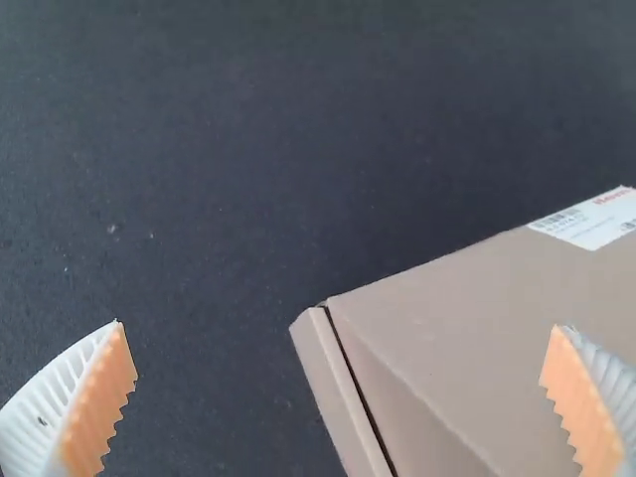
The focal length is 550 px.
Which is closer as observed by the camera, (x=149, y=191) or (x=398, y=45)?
(x=149, y=191)

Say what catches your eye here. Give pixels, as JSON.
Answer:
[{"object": "white paper label", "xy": [586, 217]}]

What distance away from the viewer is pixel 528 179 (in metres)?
0.337

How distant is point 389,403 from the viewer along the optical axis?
0.608 feet

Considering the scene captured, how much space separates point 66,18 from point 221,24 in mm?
118

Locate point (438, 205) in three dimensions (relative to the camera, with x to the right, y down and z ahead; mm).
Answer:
(56, -25, 318)

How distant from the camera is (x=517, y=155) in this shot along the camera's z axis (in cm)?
34.0

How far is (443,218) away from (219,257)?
0.130m

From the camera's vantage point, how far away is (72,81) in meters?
0.294

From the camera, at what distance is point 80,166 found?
0.282m

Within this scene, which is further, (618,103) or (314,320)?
(618,103)

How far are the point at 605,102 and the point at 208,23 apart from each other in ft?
0.995

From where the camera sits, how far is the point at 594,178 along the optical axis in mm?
350

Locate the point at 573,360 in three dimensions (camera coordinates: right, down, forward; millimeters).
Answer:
(51, 25, 109)

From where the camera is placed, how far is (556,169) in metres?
0.344

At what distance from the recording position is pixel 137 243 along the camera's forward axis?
278 mm

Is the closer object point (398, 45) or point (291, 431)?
point (291, 431)

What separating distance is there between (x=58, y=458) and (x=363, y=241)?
0.774 ft
